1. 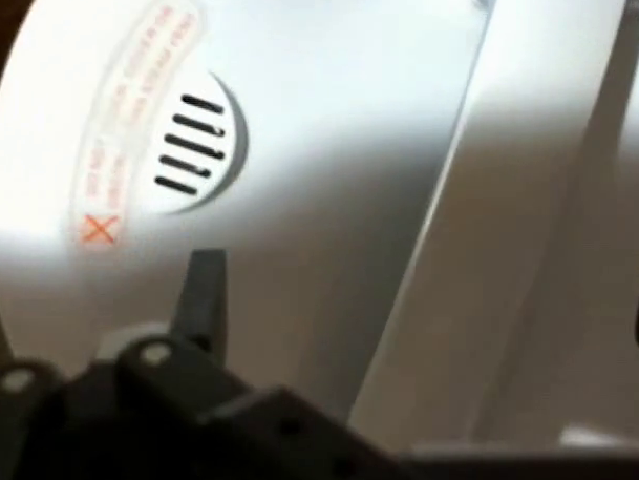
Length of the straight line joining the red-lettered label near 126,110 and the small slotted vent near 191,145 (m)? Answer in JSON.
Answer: {"answer_m": 0.020}
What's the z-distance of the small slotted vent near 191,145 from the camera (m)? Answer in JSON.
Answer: {"answer_m": 0.207}
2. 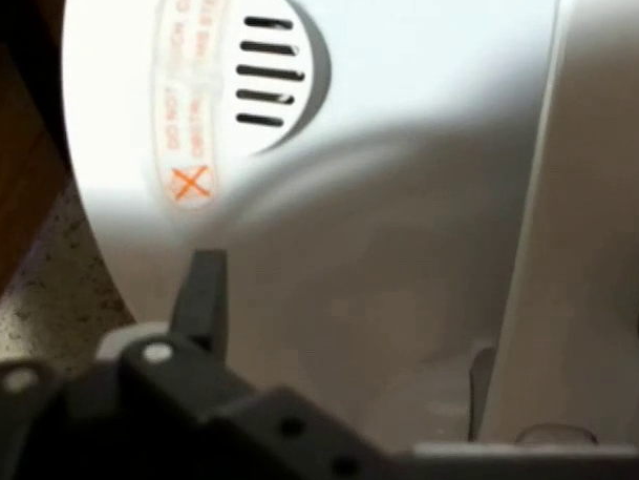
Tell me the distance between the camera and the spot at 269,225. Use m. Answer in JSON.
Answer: {"answer_m": 0.192}
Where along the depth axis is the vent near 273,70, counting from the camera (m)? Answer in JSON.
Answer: {"answer_m": 0.181}
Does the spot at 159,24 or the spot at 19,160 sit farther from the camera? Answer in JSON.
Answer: {"answer": "spot at 19,160"}
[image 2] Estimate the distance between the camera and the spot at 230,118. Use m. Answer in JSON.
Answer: {"answer_m": 0.184}
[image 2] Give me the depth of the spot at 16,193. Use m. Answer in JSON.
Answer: {"answer_m": 1.341}
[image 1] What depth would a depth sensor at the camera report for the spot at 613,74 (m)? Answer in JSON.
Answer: {"answer_m": 0.212}
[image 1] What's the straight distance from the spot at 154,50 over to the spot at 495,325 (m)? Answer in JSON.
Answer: {"answer_m": 0.113}
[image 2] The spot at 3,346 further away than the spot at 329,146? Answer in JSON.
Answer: {"answer": true}
